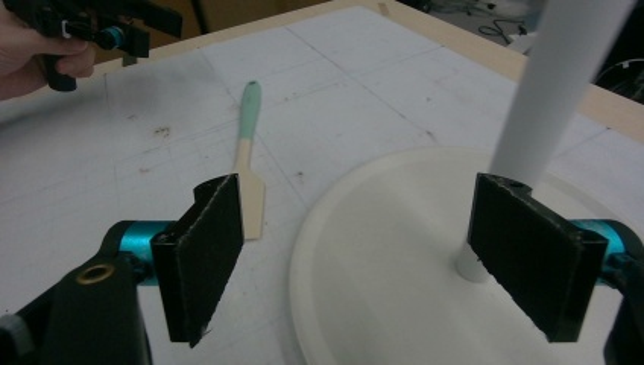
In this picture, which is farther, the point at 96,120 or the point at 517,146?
the point at 96,120

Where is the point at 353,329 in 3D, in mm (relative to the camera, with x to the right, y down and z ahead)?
(16, 71, 161)

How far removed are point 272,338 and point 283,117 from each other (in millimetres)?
208

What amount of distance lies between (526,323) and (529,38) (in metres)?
1.811

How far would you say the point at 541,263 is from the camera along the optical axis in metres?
0.074

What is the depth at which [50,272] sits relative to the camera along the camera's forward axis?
0.709 feet

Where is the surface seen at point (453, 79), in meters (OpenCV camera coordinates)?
(0.137, -0.107, 0.338)

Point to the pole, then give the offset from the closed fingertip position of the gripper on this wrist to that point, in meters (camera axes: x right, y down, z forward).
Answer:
(555, 84), offset (0.064, -0.039, -0.011)

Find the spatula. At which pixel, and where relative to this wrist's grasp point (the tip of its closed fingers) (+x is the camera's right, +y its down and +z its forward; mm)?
[246, 160], offset (-71, -28, 165)

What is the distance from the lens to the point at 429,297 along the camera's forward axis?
6.62 inches

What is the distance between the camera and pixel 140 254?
0.238 ft

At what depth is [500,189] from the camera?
0.089 m

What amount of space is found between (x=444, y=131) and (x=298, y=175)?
130mm

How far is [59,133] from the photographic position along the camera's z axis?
0.334 m

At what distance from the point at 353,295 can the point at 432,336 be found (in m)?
0.042

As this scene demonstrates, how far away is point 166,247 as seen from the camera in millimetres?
65

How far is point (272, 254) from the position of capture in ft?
0.691

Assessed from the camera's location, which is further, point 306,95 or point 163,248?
point 306,95

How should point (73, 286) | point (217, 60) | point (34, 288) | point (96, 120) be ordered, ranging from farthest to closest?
point (217, 60)
point (96, 120)
point (34, 288)
point (73, 286)
